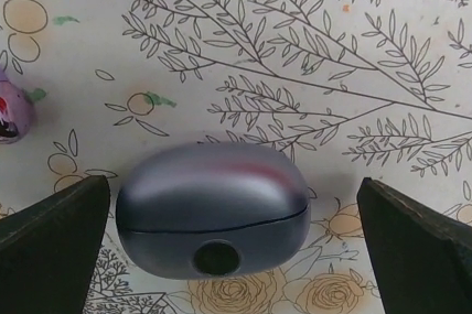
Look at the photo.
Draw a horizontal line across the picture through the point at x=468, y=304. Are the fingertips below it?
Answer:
No.
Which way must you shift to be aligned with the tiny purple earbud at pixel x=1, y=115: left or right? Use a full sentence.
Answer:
The side of the gripper that the tiny purple earbud at pixel x=1, y=115 is on is the left.
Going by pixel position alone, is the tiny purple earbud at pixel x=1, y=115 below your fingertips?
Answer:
No.
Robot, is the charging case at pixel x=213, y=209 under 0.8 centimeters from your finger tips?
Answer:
No.
